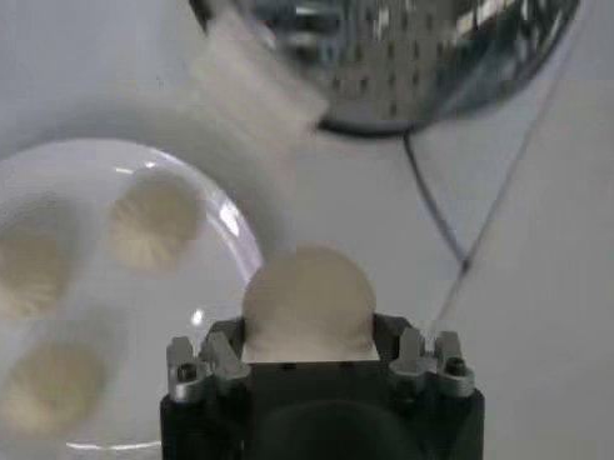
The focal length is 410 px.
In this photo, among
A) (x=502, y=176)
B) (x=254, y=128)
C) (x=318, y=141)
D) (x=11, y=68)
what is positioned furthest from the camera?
(x=502, y=176)

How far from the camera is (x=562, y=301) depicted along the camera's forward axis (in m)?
0.61

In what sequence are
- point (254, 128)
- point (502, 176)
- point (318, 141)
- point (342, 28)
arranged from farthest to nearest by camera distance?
point (502, 176) > point (318, 141) > point (342, 28) > point (254, 128)

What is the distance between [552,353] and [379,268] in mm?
314

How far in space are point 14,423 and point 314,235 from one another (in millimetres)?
347

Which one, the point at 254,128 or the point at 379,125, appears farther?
the point at 379,125

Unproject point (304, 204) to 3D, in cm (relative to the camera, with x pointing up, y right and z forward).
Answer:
(3.0, -0.3, 48.1)

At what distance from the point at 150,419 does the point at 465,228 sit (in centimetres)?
45.2

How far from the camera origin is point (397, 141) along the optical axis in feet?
1.71

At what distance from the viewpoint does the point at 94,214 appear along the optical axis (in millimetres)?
397

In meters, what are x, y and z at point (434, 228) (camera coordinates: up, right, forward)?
(0.002, 0.168, 0.547)

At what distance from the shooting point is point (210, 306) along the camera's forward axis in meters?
0.44

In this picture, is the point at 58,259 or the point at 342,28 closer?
the point at 342,28

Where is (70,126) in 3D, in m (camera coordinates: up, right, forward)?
(0.099, -0.228, 0.391)

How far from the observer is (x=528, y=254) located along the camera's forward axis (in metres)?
0.59

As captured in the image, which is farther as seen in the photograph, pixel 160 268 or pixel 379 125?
pixel 160 268

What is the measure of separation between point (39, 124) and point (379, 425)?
1.335 feet

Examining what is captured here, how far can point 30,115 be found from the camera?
378mm

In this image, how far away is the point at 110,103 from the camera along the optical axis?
40.2 cm

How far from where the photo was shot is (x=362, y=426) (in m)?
0.13

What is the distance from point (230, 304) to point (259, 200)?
0.390 ft

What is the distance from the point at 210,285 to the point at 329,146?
0.21 meters

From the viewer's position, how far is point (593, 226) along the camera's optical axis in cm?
61.7
